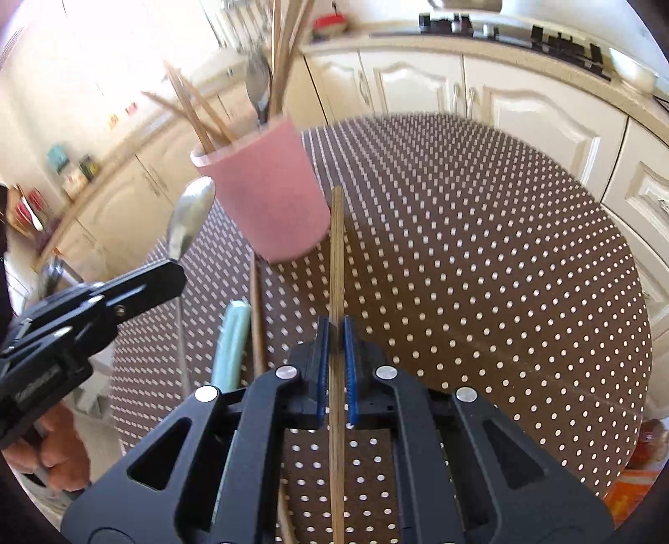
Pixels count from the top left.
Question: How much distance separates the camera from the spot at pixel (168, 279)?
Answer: Around 0.101 m

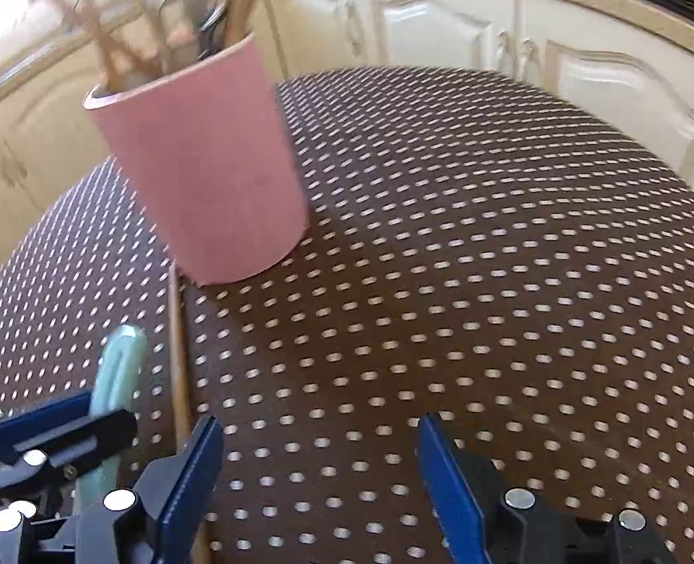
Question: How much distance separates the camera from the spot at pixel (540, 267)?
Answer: Around 0.187 m

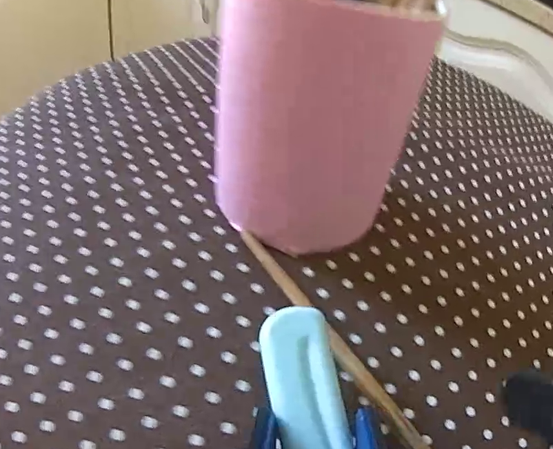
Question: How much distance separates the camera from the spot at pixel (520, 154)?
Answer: Around 0.289 m

